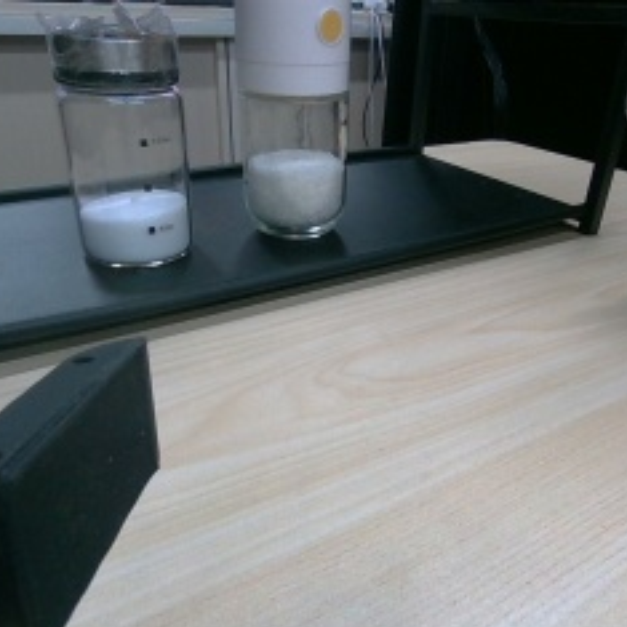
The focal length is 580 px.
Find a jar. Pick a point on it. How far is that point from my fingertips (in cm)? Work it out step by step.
Where the fingertips would meet: at (403, 359), depth ≈ 11.4 cm
Jar: at (113, 60), depth ≈ 24.7 cm
Forward = object depth - fingertip depth = 24.7 - 11.4 = 13.3 cm
Right of the fingertips ≈ -11.3 cm
Down from the fingertips ≈ -12.0 cm
Distance = √(forward² + right² + down²) = √(13.3² + (-11.3)² + (-12.0)²) = 21.2 cm
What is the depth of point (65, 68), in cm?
25.0
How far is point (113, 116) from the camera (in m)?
0.257
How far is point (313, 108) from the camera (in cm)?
29.5
